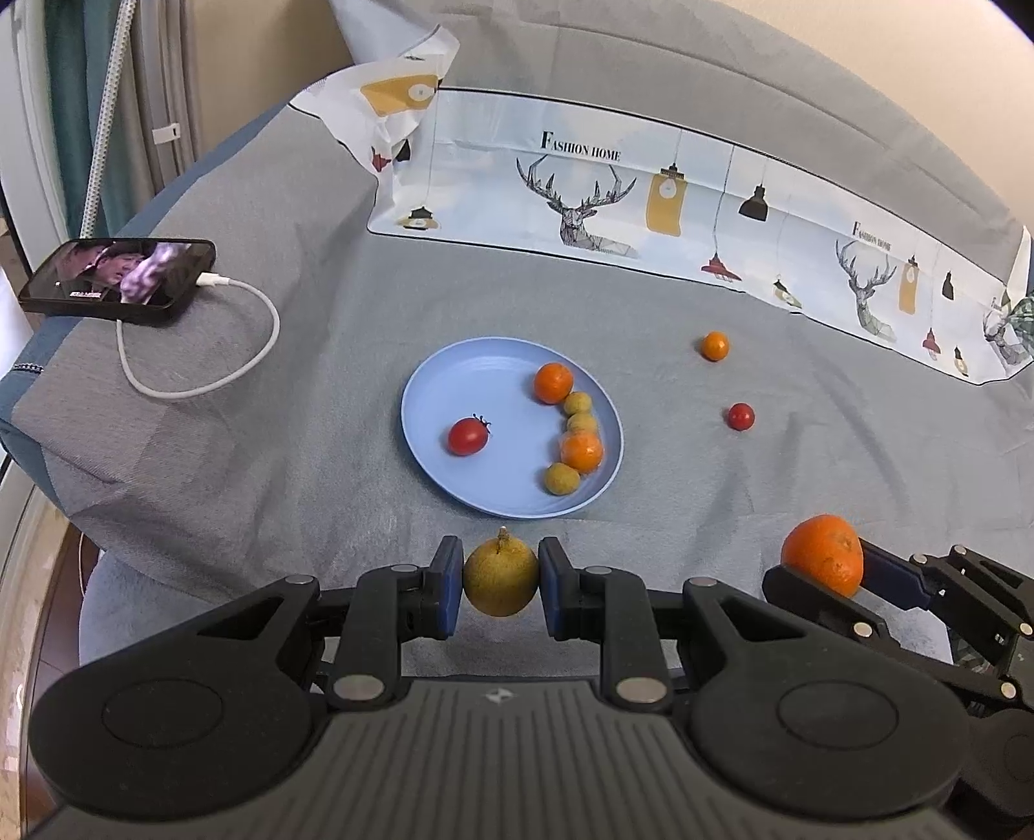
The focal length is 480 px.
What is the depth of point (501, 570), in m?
0.126
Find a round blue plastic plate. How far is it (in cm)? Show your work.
Pixel: (453, 388)
Opposite edges: (399, 410), (624, 447)
Apparent span = √((624 − 399)² + (447 − 410)²) = 228 px
Actual span ≈ 19.6 cm
Depth = focal length × actual span / apparent span = 480 × 19.6 / 228 = 41.3 cm
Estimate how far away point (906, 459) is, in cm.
51.1
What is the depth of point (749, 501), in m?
0.427
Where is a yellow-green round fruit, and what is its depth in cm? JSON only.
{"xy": [501, 579], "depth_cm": 12.5}
